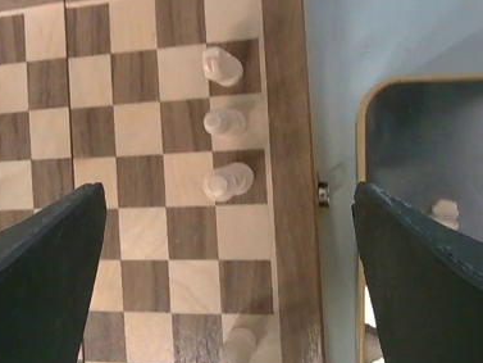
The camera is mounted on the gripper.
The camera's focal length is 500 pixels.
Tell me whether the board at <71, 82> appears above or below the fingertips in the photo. above
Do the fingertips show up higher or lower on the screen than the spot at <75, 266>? higher
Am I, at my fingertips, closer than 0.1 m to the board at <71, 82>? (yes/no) no
